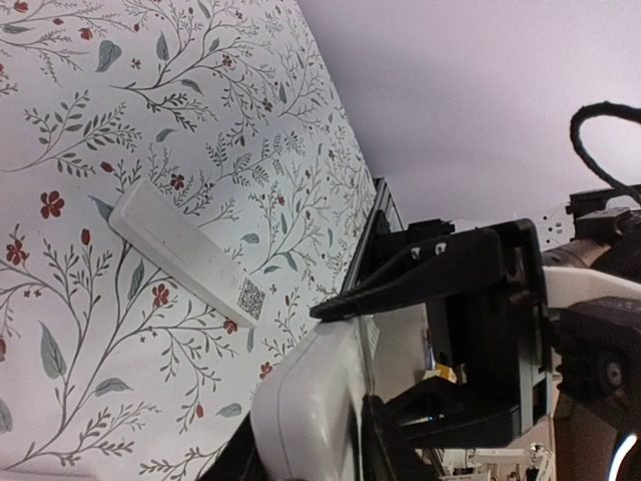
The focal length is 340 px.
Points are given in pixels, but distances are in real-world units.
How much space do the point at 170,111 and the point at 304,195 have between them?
21.0 centimetres

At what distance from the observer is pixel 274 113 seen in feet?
1.279

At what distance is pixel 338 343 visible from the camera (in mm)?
99

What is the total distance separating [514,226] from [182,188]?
22.7 centimetres

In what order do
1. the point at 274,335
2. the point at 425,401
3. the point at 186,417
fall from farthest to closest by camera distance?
the point at 274,335, the point at 186,417, the point at 425,401

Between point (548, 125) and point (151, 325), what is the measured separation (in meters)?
0.729

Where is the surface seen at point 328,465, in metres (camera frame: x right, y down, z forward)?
(0.002, 0.048, 0.061)

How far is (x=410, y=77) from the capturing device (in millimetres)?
590

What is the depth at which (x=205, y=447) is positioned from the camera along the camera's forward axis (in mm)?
216

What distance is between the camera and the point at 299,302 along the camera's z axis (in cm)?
37.0

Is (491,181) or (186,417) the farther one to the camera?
(491,181)

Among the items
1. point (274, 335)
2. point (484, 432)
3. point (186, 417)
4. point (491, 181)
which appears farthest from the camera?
point (491, 181)

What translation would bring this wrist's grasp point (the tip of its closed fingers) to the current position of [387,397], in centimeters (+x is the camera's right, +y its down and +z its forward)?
(12.3, 23.4, 46.1)

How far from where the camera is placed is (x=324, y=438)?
6.1 centimetres

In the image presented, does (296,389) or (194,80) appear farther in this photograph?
(194,80)

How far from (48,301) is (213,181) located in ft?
0.560

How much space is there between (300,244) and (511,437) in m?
0.307

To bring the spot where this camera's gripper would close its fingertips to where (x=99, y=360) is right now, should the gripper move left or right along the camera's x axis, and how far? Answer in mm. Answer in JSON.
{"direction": "left", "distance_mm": 130}

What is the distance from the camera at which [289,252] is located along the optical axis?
370 millimetres

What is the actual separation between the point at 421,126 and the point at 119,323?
0.634 metres

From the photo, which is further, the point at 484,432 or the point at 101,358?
the point at 101,358

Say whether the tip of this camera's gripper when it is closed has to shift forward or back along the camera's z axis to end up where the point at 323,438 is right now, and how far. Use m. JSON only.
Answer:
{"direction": "back", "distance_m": 0.032}

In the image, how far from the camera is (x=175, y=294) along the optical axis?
22.8 centimetres

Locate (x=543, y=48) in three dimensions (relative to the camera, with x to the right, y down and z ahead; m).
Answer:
(0.416, -0.347, 0.471)

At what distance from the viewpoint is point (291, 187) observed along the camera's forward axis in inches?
15.69

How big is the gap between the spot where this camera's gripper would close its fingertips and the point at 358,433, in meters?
0.014

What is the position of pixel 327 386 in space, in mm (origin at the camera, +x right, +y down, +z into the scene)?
(2, 33, 71)
